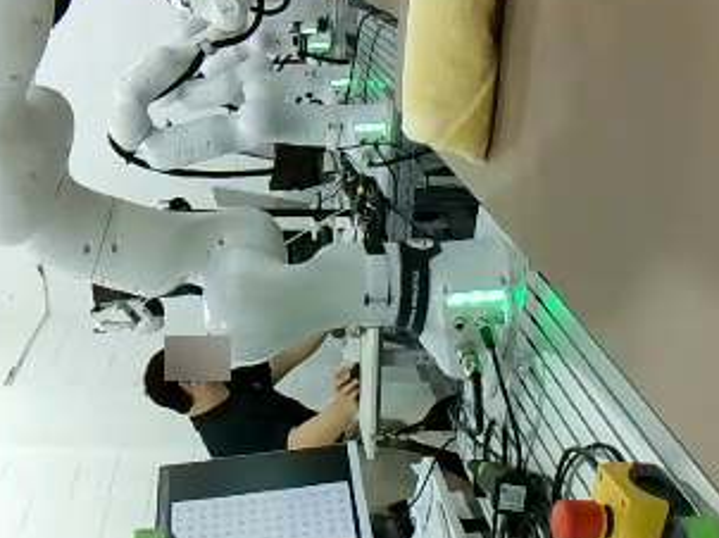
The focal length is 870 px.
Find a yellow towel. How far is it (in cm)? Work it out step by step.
Location: (460, 24)
Endpoints: (405, 21), (500, 32)
Size in the image = √((500 − 405)² + (32 − 21)²) = 96 px
Real size ≈ 8.0 cm
Distance from the camera = focal length × real size / size in the image = 870 × 8.0 / 96 = 72.5 cm
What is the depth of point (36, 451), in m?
4.58
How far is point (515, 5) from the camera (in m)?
0.67
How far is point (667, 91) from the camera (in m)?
0.42
